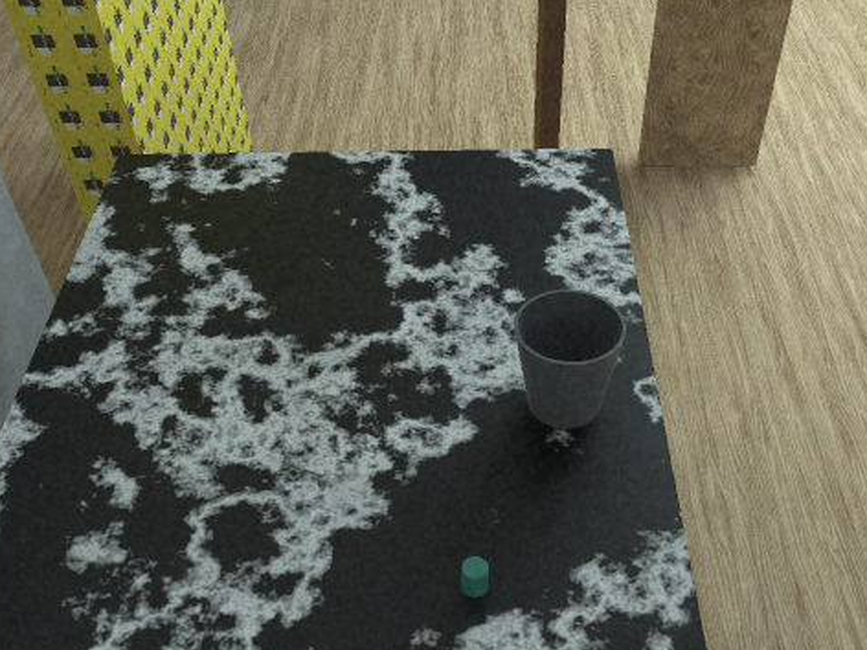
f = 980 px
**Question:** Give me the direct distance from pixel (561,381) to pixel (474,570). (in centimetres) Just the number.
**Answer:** 16

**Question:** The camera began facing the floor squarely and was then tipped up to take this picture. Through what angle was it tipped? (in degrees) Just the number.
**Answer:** 48

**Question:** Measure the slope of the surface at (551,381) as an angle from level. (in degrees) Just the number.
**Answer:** 81

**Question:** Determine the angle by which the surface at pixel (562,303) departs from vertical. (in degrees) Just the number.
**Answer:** 9

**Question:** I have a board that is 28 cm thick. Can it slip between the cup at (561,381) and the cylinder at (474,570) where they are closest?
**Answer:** Nope

